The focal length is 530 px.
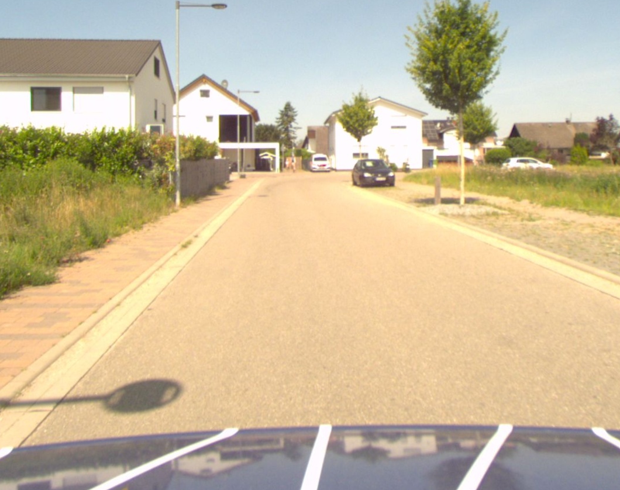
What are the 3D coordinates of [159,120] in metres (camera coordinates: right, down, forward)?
(-9.85, -8.19, 34.32)

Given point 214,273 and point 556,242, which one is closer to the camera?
point 214,273

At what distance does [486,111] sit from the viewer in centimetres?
4167

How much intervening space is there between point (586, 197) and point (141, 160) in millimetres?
13614

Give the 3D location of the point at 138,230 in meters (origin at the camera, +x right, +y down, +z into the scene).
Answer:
(-3.82, -0.39, 12.12)

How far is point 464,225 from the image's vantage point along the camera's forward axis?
11769 millimetres

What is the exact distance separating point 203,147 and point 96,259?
12182 millimetres

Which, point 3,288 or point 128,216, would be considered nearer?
point 3,288

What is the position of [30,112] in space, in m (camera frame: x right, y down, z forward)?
(-14.65, -7.00, 27.65)

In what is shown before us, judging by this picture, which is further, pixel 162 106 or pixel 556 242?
pixel 162 106

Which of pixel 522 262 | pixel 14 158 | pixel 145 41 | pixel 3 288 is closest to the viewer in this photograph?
pixel 3 288

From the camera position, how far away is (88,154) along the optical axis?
16087 mm

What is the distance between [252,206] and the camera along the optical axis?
59.9ft

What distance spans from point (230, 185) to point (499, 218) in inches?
743

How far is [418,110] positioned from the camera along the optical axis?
52247 mm

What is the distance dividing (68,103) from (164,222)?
59.2 feet

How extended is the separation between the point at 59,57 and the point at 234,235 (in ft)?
80.3

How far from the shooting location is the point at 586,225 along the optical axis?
1111 cm

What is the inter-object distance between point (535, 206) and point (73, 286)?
12.1m

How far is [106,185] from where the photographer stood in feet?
45.6

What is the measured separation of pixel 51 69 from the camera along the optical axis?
27.8m

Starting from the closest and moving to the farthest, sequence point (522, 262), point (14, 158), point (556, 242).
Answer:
point (522, 262) < point (556, 242) < point (14, 158)

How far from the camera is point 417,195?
70.1 ft
